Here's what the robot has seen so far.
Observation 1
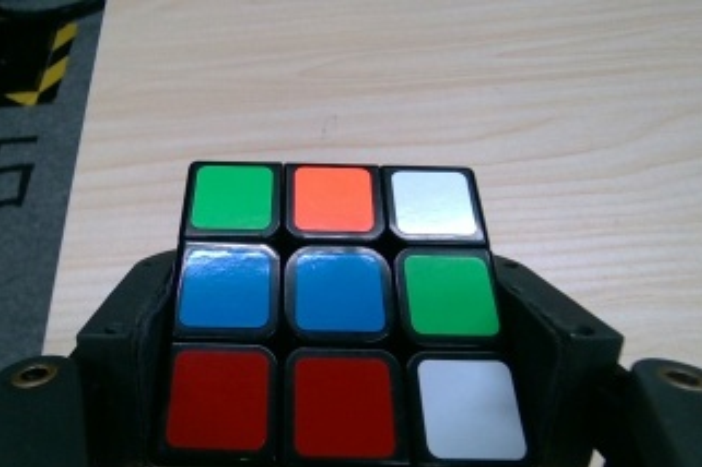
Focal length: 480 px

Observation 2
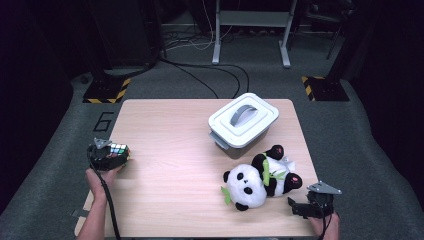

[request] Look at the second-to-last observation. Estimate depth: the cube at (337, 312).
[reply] around 7.9 cm
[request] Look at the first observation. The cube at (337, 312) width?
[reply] around 1.6 cm
